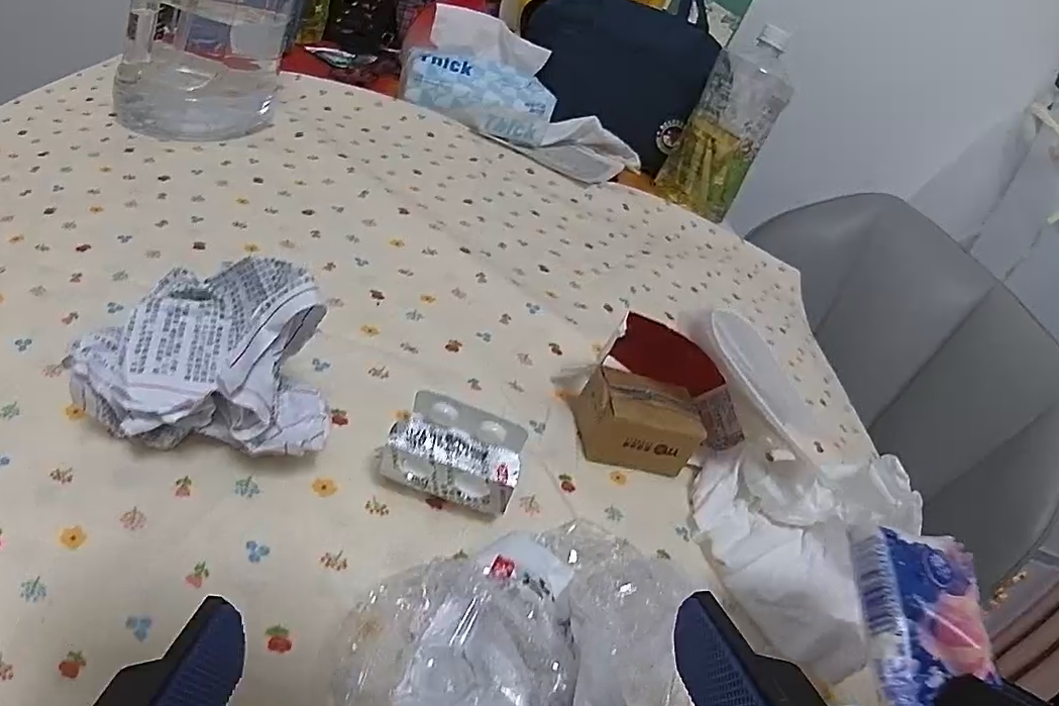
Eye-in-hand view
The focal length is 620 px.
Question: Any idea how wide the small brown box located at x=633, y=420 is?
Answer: 0.037 m

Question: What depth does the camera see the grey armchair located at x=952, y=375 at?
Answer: 0.512 m

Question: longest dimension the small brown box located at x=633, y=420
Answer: 0.057 m

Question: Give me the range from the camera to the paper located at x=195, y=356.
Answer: 0.165 m

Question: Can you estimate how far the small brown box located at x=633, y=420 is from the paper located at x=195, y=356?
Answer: 0.158 m

